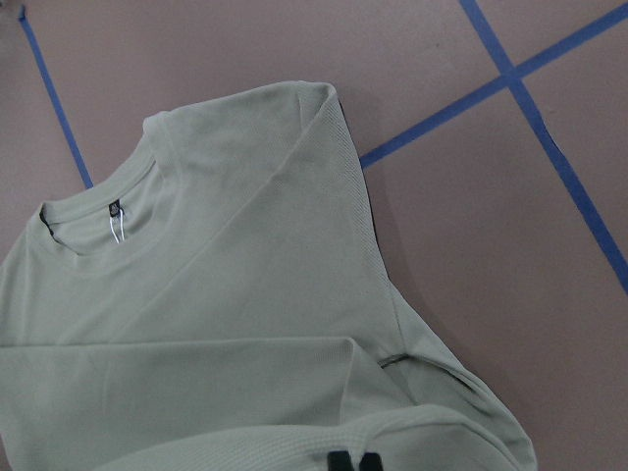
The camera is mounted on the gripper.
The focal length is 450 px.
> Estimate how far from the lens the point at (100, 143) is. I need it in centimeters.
47.5 centimeters
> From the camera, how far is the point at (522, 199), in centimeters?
33.7 centimeters
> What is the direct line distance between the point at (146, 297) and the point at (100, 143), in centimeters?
17.0 centimeters
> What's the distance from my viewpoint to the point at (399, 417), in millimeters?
238 millimeters
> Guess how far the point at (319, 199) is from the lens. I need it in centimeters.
38.1 centimeters
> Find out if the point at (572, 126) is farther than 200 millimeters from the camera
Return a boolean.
true
